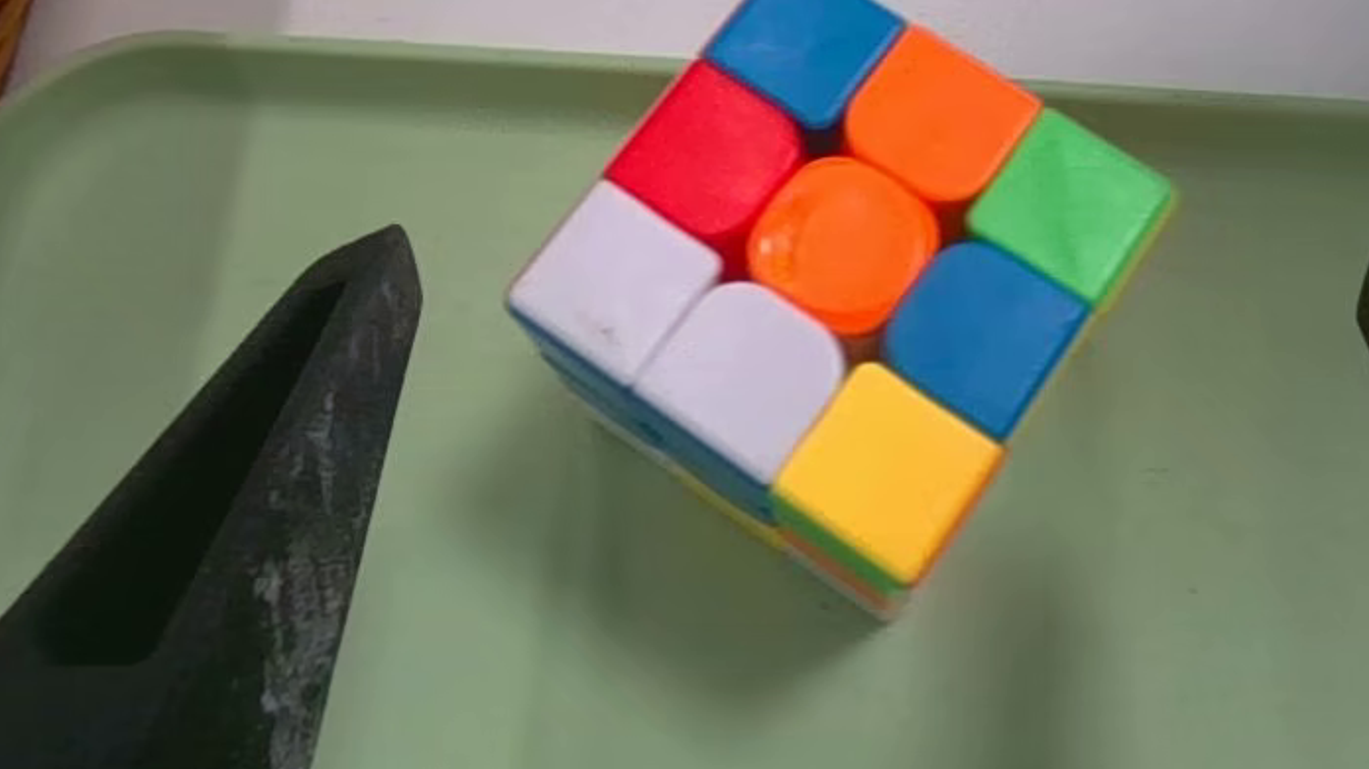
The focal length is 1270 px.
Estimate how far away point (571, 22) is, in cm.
21.9
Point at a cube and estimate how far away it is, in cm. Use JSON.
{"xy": [833, 268], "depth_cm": 14.1}
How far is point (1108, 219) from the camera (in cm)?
14.2
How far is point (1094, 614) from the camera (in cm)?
18.4
